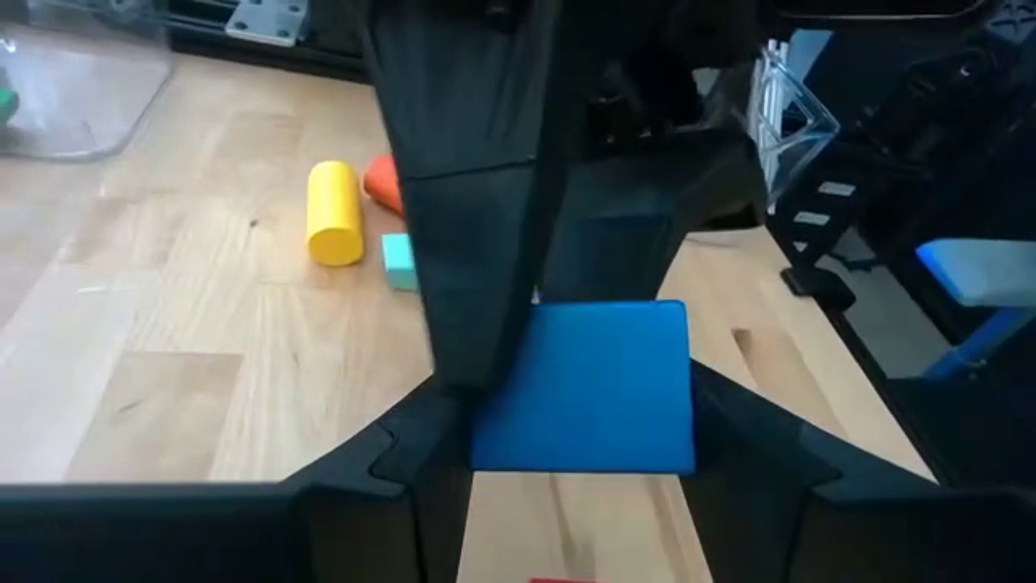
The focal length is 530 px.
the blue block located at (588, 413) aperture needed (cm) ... 3.2
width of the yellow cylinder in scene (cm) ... 2.7
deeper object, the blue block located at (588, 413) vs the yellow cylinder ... yellow cylinder
